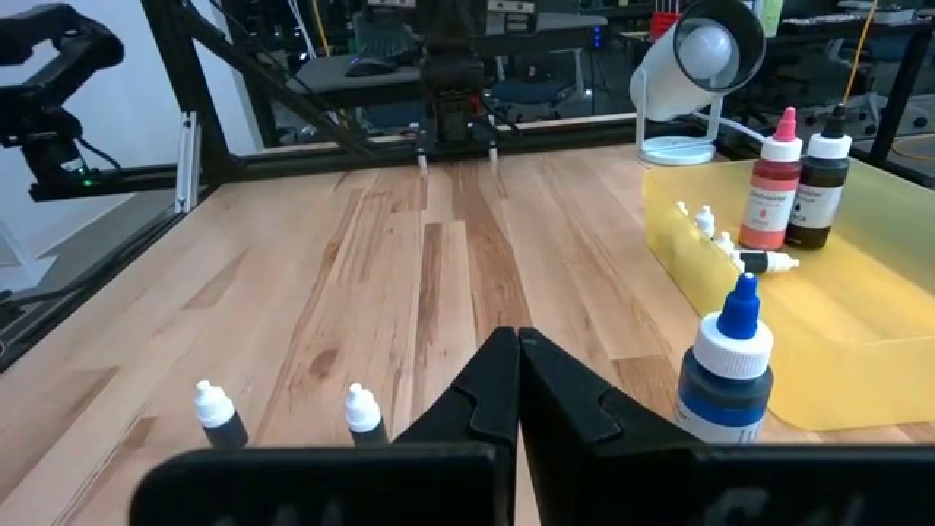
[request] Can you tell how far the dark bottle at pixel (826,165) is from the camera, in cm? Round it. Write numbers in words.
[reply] thirty-eight centimetres
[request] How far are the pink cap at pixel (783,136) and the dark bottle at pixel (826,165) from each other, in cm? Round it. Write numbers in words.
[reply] four centimetres
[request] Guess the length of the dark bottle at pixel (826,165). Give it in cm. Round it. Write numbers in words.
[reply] twelve centimetres
